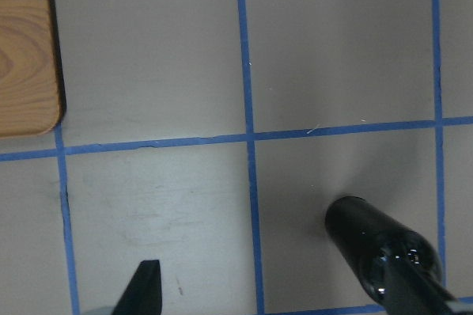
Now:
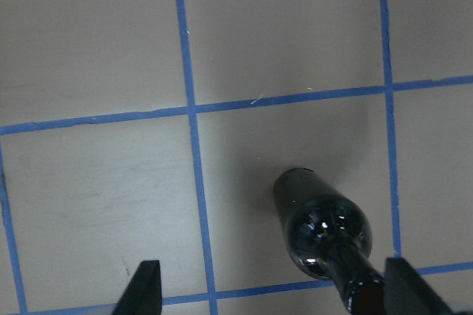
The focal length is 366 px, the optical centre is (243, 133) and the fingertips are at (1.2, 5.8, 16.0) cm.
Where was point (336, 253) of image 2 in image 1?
[413, 284]
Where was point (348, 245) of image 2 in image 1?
[425, 277]
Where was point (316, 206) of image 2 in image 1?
[388, 239]
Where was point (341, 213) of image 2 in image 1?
[412, 246]
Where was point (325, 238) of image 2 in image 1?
[399, 270]
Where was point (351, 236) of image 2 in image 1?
[426, 268]
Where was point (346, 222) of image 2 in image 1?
[418, 255]
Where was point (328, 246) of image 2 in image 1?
[404, 278]
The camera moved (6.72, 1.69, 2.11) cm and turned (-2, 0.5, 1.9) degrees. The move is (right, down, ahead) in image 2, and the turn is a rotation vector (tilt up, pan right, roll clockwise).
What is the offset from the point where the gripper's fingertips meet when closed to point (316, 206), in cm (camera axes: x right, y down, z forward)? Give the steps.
Match in image 1: (388, 239)
Lens distortion: small
Corrected for the turn = (388, 239) rotated by (2, -0.5, -1.9) degrees = (386, 220)
Parallax in x = 386 - 316 = 70 px
Pixels from centre = 386 - 243 = 143 px
Depth = (focal length × move right - pixels from centre × move ahead) / parallax = (366 × 6.72 - 143 × 2.11) / 70 = (2459.52 - 301.73) / 70 = 2157.79 / 70 = 30.8 cm
Right of the camera = (x - centre x) × depth / focal length = (316 - 243) × 30.8 / 366 = 6.1 cm
Down from the camera = (y - centre y) × depth / focal length = (206 - 133) × 30.8 / 366 = 6.1 cm
Offset = (right, down, depth) - fingertips = (6.1, 6.1, 30.8) - (1.2, 5.8, 16.0) = (4.9, 0.3, 14.8) cm
Would closing now pinch that exact spot? no
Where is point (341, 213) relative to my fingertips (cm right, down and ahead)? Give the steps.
Match in image 1: (412, 246)
Lens distortion: small
Corrected for the turn = (412, 246) rotated by (2, -0.5, -1.9) degrees = (410, 226)
Parallax in x = 410 - 341 = 69 px
Pixels from centre = 410 - 243 = 167 px
Depth = (focal length × move right - pixels from centre × move ahead) / parallax = (366 × 6.72 - 167 × 2.11) / 69 = (2459.52 - 352.37) / 69 = 2107.15 / 69 = 30.5 cm
Right of the camera = (x - centre x) × depth / focal length = (341 - 243) × 30.5 / 366 = 8.2 cm
Down from the camera = (y - centre y) × depth / focal length = (213 - 133) × 30.5 / 366 = 6.7 cm
Offset = (right, down, depth) - fingertips = (8.2, 6.7, 30.5) - (1.2, 5.8, 16.0) = (7.0, 0.9, 14.5) cm
Would closing now pinch that exact spot? no
